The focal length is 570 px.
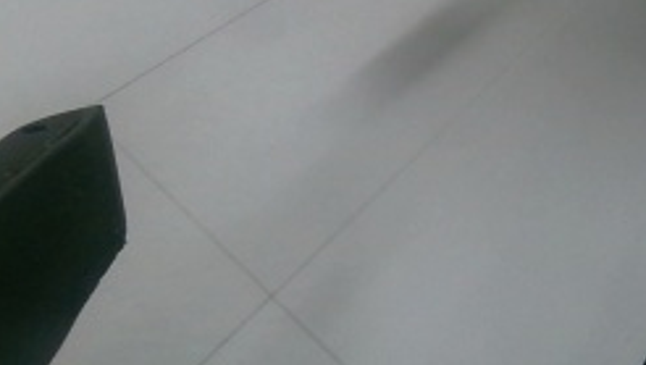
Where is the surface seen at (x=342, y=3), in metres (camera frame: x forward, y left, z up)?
(0.247, -0.009, 0.078)

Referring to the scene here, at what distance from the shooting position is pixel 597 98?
0.807 feet

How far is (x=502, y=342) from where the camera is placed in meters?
0.187

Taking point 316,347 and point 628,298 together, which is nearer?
point 316,347

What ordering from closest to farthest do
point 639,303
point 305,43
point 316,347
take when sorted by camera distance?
point 316,347 → point 639,303 → point 305,43

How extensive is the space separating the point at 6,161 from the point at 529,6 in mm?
252

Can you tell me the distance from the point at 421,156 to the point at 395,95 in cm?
2.9

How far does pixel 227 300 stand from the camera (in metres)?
0.181

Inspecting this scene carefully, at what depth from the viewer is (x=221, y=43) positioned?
22.8cm

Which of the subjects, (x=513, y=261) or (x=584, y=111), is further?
(x=584, y=111)

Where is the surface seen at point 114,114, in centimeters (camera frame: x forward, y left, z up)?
(20.5, 7.3, 2.4)

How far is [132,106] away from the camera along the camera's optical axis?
208mm

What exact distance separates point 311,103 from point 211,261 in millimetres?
72

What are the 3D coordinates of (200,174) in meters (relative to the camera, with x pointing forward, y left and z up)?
(0.200, 0.041, 0.003)

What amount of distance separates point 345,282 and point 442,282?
0.112 ft

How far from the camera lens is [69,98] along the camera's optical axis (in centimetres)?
20.6

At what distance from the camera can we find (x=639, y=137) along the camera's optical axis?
9.43 inches

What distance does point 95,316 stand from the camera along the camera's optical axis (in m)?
0.173

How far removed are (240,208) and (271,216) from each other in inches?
0.43

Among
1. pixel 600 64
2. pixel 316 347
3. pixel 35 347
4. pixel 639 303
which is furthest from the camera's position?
pixel 600 64

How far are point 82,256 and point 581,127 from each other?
21.6 centimetres

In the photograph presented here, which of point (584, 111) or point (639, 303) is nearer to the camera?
point (639, 303)

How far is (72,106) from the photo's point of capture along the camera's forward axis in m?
0.205
